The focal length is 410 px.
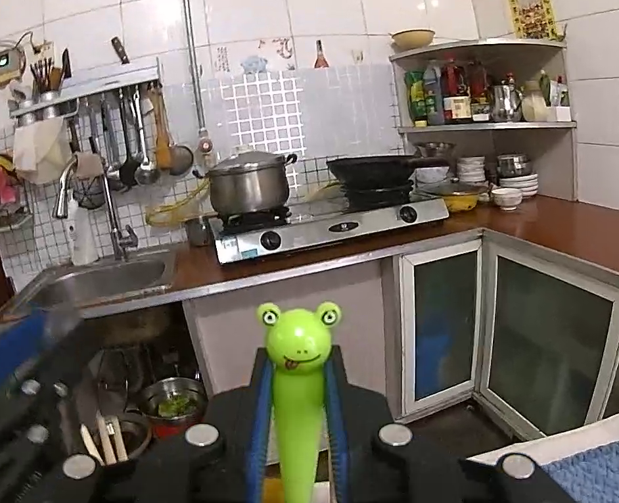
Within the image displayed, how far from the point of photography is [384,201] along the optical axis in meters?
1.254

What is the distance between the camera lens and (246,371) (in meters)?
1.125

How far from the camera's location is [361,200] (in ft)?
4.181

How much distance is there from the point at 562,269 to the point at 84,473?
1069 mm

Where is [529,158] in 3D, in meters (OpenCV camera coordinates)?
(0.968, -0.407, 1.555)

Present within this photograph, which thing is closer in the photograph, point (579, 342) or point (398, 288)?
point (579, 342)

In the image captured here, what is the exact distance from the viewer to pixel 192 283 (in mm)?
1007

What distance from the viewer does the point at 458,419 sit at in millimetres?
1337

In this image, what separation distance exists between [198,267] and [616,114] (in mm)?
1521

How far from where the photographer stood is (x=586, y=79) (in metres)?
1.159

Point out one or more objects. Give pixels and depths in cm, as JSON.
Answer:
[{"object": "green frog-handled fork", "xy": [298, 413], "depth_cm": 12.4}]

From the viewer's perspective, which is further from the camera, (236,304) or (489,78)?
(489,78)

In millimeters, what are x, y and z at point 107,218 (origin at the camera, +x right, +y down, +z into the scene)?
(-753, -124, 1378)

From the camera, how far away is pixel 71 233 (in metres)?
1.320

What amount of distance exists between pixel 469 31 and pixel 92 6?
1.687 metres

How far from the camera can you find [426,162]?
3.657ft

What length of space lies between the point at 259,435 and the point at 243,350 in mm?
1063

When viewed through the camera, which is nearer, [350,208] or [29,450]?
[29,450]
